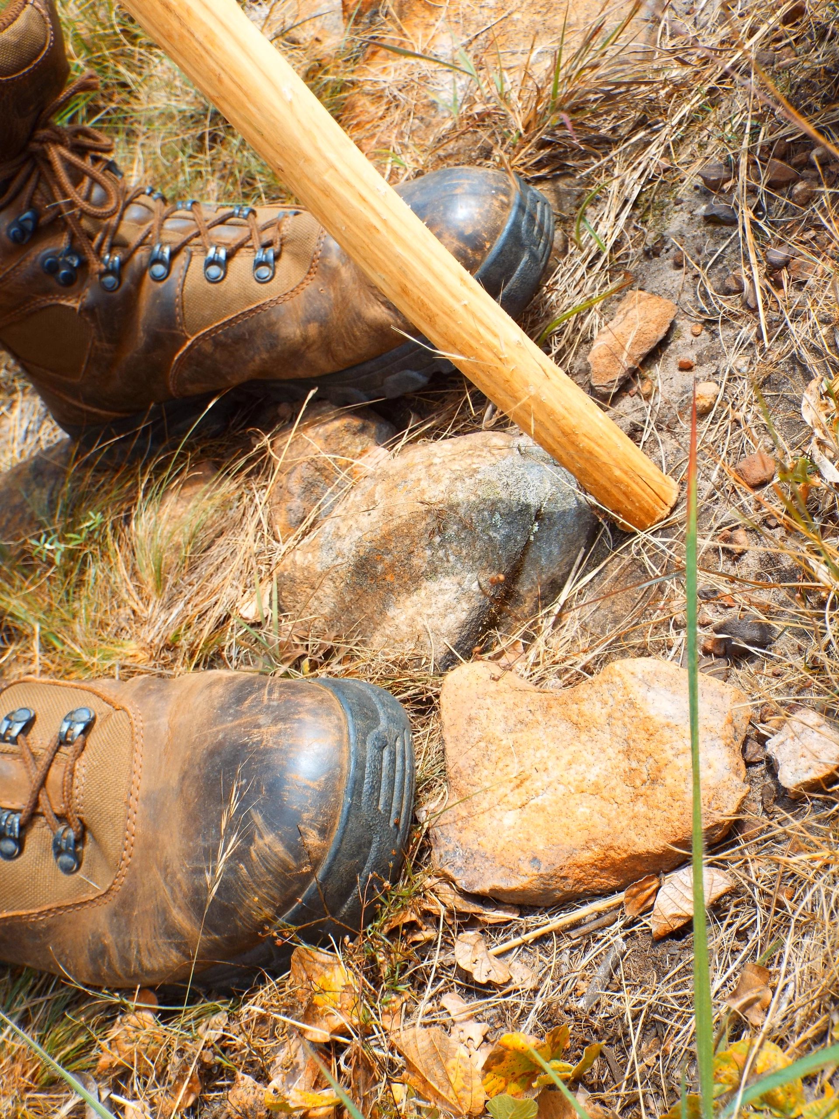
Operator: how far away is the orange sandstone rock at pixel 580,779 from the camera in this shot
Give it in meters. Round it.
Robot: approx. 0.35m
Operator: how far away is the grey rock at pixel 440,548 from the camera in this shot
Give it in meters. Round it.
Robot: approx. 0.40m
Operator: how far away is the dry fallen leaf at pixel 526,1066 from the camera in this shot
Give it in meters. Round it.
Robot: approx. 0.31m
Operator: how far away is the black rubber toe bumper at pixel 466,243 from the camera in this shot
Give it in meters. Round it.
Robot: approx. 0.42m
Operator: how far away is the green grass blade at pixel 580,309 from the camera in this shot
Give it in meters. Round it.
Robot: approx. 0.42m
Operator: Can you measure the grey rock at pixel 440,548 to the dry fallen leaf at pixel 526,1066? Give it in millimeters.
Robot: approx. 193mm
